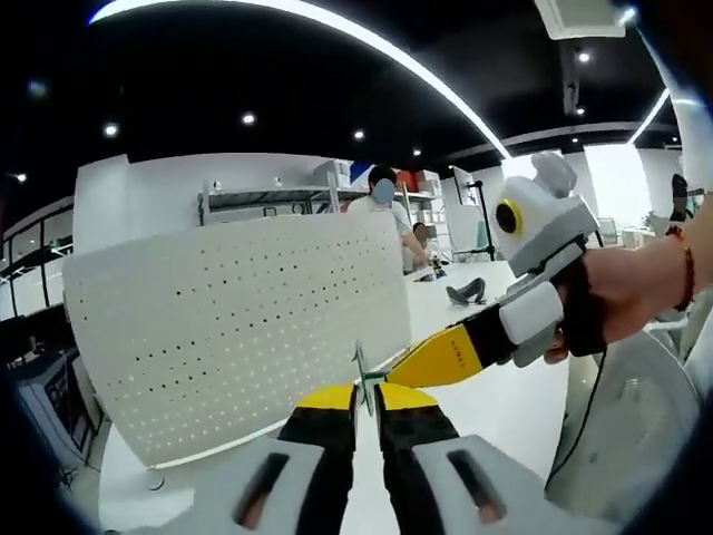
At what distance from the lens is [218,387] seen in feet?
0.967

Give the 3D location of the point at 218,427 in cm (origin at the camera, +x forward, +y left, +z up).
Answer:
(28.1, 24.2, -26.1)

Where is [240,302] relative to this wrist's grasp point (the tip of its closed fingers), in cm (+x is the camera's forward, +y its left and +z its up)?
(20.9, 18.8, 0.4)

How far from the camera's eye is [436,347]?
10.3 centimetres

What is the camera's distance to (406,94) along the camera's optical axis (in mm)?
2441

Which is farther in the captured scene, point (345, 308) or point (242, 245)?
point (345, 308)

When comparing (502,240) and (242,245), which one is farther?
(242,245)

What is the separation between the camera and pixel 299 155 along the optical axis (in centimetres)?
312.9

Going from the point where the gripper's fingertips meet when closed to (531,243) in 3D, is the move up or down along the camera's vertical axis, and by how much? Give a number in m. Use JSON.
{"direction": "up", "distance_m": 0.070}

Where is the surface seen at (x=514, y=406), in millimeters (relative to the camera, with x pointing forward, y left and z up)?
(289, -258, -225)

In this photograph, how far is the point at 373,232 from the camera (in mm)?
541

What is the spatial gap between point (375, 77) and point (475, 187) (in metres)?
1.719

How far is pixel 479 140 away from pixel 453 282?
4.343m

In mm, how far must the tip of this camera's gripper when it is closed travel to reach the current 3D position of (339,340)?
352

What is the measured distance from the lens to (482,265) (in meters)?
1.677

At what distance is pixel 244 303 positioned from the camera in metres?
0.339

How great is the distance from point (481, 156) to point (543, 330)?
5.824 m

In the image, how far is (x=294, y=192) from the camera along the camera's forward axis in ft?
8.371

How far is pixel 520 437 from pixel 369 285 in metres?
0.428

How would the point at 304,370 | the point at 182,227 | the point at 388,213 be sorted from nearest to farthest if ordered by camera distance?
the point at 304,370 → the point at 388,213 → the point at 182,227

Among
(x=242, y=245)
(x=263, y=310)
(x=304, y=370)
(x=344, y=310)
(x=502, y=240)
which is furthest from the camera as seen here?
(x=344, y=310)

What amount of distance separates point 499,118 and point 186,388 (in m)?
4.760

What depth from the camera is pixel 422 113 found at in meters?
2.949

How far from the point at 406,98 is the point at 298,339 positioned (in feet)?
11.109

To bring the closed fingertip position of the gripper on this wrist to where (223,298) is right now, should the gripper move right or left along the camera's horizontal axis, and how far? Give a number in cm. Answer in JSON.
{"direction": "left", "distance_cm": 20.9}

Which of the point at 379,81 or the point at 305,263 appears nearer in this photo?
the point at 305,263

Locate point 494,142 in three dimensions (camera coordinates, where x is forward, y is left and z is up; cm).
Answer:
(329.8, -240.2, 237.7)
